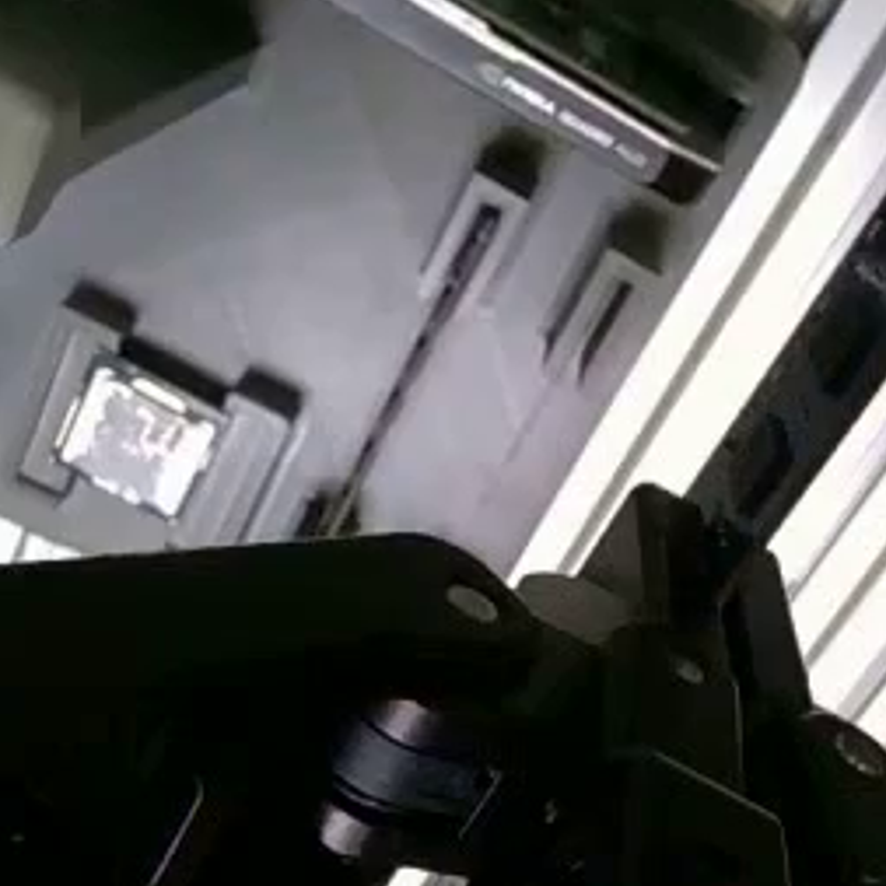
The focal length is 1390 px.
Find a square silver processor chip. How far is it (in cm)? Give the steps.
Location: (138, 439)
Edge pixels: (73, 407), (202, 471)
Size in pixels = √((202 - 73)² + (471 - 407)²) = 144 px
True size ≈ 3.6 cm
Depth = focal length × true size / size in pixels = 1390 × 3.6 / 144 = 34.8 cm
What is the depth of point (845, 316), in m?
0.140
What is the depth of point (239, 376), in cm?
36.6
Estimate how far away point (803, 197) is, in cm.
34.9
